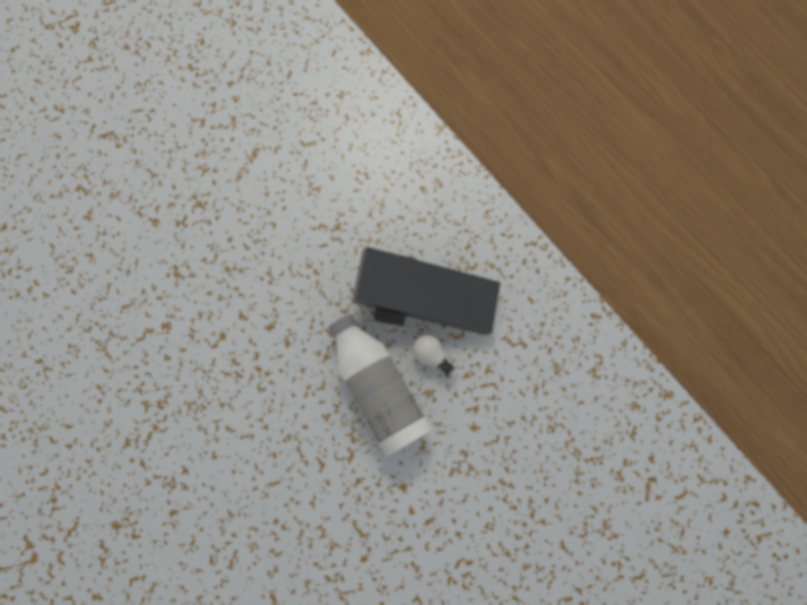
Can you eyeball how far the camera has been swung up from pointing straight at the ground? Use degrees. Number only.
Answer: 11
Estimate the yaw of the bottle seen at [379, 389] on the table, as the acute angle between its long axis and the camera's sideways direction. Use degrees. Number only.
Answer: 60
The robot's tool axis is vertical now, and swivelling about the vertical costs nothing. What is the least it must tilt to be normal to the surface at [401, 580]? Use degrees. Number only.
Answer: 0
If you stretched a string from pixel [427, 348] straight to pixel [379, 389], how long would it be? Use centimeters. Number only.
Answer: 7.1
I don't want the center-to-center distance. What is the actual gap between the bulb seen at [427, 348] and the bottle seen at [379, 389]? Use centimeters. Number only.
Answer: 2.4
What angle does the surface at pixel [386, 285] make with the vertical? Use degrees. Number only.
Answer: 74
